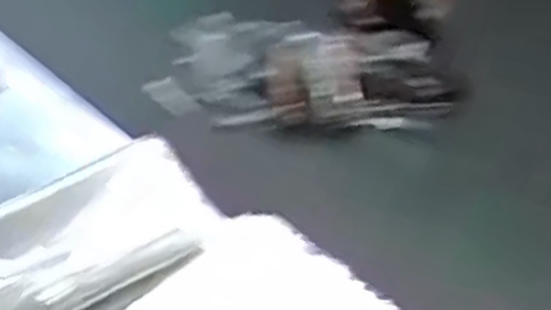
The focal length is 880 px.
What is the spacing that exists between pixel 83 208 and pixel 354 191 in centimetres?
31.1

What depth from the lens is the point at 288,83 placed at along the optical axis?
0.871 m

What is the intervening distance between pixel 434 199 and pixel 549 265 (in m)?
0.179

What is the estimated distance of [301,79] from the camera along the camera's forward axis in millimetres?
879

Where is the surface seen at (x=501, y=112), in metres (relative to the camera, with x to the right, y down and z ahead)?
(0.228, -0.042, 0.898)

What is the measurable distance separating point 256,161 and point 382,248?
195 millimetres

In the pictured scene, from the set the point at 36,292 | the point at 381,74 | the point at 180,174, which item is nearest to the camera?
the point at 36,292

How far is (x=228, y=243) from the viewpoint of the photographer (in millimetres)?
790

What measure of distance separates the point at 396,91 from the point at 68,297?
1.263ft

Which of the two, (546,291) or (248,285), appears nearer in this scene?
(248,285)

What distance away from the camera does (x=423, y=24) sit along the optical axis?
1047 mm

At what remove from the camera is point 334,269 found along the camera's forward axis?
2.602 ft

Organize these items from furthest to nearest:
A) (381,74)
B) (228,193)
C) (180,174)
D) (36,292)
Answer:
(228,193), (381,74), (180,174), (36,292)

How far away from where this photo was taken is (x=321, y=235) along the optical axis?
1.018m

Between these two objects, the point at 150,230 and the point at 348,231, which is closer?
the point at 150,230

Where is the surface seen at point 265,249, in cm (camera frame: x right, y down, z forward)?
(-0.9, 8.6, 79.3)

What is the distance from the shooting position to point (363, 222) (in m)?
0.994

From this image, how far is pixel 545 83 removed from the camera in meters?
0.894

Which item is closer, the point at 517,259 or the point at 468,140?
the point at 468,140

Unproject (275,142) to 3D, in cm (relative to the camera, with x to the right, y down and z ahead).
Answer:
(0.0, -1.3, 91.2)

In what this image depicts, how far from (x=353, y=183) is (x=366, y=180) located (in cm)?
1.4

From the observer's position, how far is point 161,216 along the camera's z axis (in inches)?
31.05

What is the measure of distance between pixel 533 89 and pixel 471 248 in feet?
0.693
